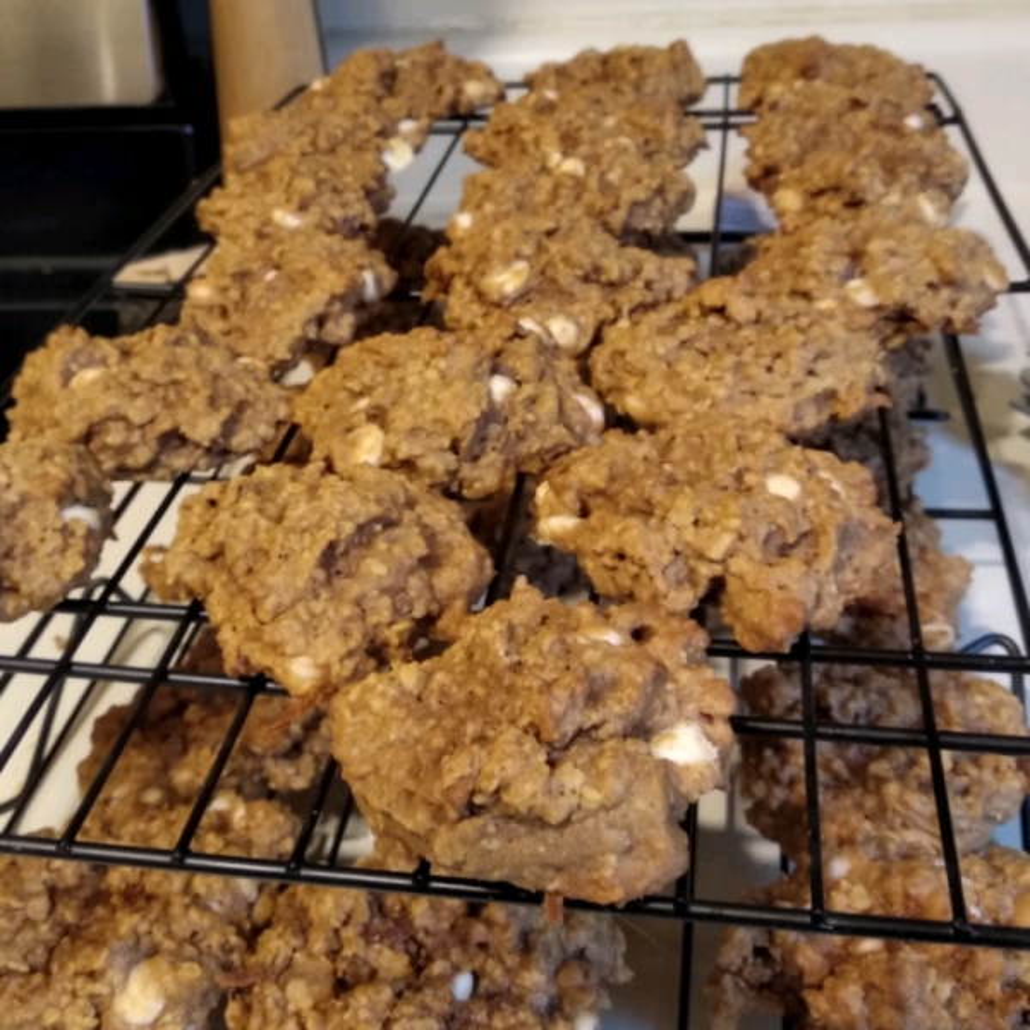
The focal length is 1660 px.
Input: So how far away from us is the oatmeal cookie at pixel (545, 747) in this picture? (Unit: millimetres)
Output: 262 millimetres
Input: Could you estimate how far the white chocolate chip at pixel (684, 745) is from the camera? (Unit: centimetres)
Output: 27.2 centimetres
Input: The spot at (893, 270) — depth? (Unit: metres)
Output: 0.365 metres
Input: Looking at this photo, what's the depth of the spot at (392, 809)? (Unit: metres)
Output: 0.263 metres
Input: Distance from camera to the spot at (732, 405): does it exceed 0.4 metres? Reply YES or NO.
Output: NO
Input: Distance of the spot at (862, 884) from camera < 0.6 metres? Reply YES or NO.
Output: YES
